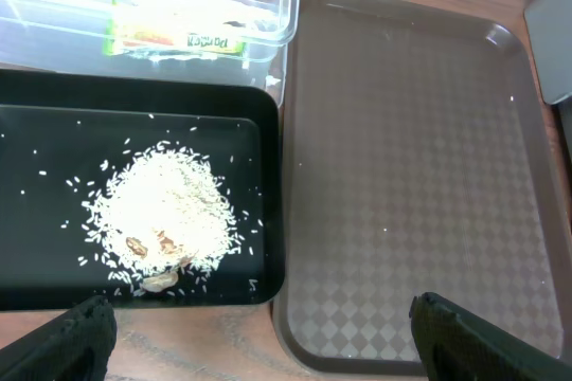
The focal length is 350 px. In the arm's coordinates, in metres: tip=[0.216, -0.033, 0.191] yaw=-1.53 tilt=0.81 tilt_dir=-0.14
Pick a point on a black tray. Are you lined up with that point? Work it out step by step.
Black tray: pixel (17, 123)
Where the gripper would land if lowered vertically: (214, 312)
Error right in the image ≈ -0.181 m
Error up in the image ≈ 0.156 m
Image right, in the arm's axes = (cos(yaw), sin(yaw)) = (cos(-1.53), sin(-1.53)) = (0.041, -0.999)
Image up, in the arm's axes = (-sin(yaw), cos(yaw)) = (0.999, 0.041)
Move = error right × image right + error up × image up = -0.181 × (0.041, -0.999) + 0.156 × (0.999, 0.041) = (0.148, 0.187) m
New position = tip + move = (0.216, -0.033) + (0.148, 0.187) = (0.364, 0.154) m
Distance to move = √(0.148² + 0.187²) = 0.238 m
Lined up (within 0.02 m)? 0.238 ≥ 0.02, so no
